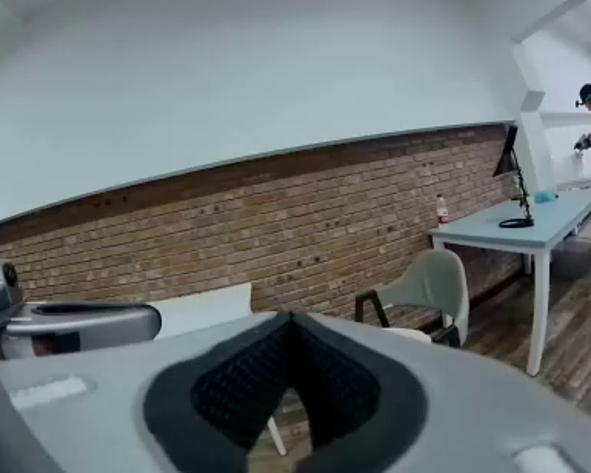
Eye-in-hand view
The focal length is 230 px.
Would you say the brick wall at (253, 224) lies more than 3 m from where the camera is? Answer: No.
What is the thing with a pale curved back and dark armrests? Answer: It is a chair.
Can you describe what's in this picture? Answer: A wide-angle view of a room with a brick and white wall, a chair, a pale table with a bottle on it, and gripper parts close to the camera.
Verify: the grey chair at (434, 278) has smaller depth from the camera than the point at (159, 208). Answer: Yes.
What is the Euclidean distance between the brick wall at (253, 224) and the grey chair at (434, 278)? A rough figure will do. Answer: 1.0 m.
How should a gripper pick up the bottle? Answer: Close the fingers gently around the sides of its body and lift it straight up, keeping it upright.
